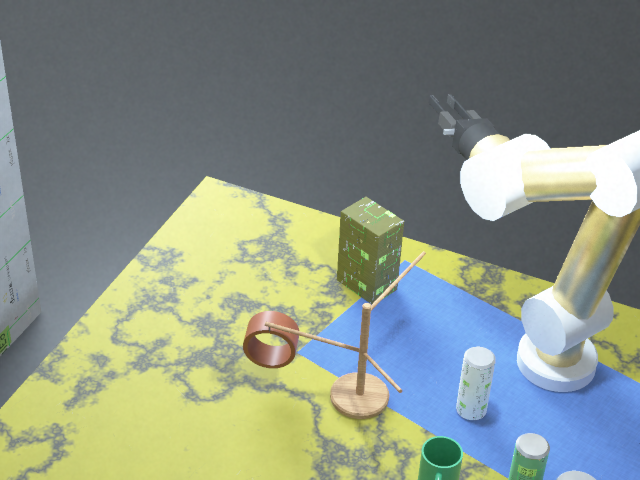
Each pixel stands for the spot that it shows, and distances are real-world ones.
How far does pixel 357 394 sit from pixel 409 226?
4.750 feet

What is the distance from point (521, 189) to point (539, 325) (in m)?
0.30

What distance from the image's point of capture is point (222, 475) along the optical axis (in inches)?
79.20

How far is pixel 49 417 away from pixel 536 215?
6.230 feet

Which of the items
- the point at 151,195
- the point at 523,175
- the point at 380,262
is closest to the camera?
the point at 523,175

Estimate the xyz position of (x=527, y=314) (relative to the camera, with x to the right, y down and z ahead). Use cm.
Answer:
(36.2, 13.0, 214.8)

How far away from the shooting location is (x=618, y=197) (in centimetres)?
185.2

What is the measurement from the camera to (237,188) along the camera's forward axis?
2.60 m

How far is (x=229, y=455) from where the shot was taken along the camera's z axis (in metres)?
2.04

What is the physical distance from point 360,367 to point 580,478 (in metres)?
0.41

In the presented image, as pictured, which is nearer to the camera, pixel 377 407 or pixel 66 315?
pixel 377 407

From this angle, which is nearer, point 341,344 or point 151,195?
point 341,344

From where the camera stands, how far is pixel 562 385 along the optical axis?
216.5 cm

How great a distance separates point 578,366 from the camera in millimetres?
2182

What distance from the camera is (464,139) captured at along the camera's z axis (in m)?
2.07

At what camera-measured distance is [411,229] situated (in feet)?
11.58

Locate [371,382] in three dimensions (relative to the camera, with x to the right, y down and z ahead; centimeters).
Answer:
(9.1, 25.1, 216.4)

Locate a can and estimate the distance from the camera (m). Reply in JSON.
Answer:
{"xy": [475, 383], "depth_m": 2.059}
